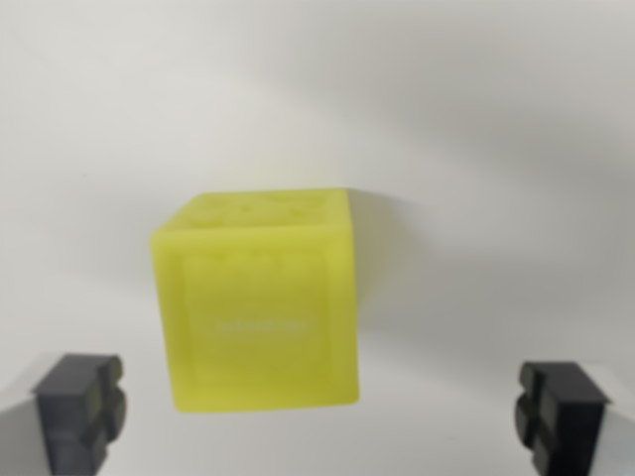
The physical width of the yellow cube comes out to 2.2 inches.
